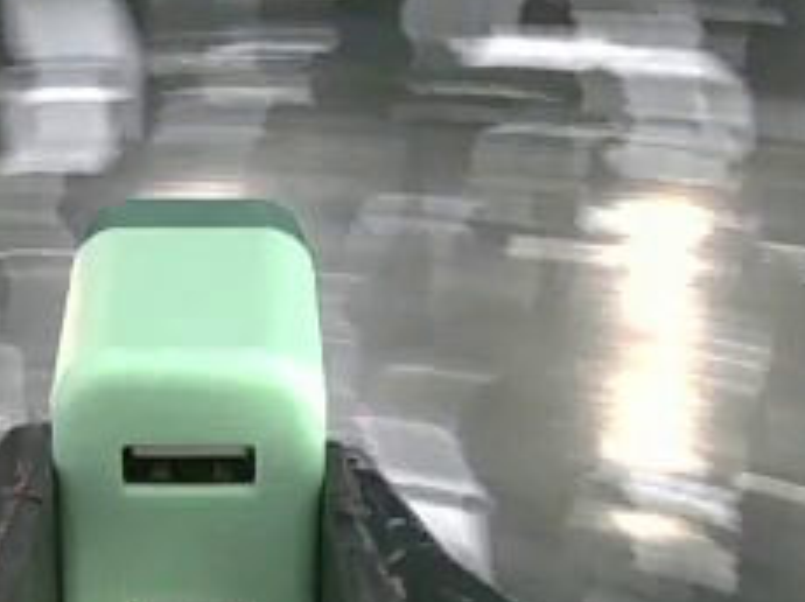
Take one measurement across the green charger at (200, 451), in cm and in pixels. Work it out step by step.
Physical span ≈ 2.5 cm
Opposite edges: (54, 451), (323, 451)
Span in pixels = 323 - 54 = 269 px
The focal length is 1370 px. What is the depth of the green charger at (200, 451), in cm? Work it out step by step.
Distance from the camera = focal length · physical span / span in pixels = 1370 · 2.5 / 269 = 12.7 cm
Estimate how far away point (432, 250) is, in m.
0.309
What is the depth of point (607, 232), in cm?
31.7
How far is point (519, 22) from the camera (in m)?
0.305
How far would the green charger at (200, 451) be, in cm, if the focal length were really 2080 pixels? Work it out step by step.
Distance from the camera = focal length · physical span / span in pixels = 2080 · 2.5 / 269 = 19.3 cm
